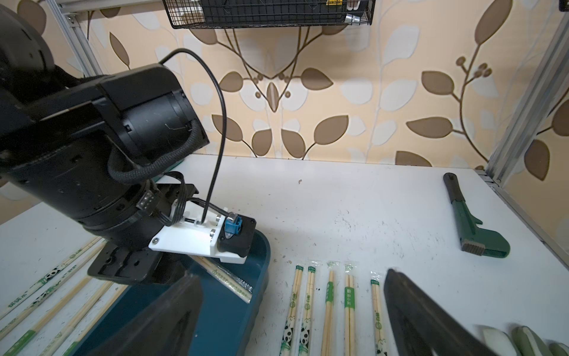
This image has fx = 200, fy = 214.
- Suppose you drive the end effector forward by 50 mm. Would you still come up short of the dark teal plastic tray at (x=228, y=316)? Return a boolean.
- True
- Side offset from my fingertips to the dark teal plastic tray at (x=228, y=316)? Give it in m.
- Left 0.086 m.
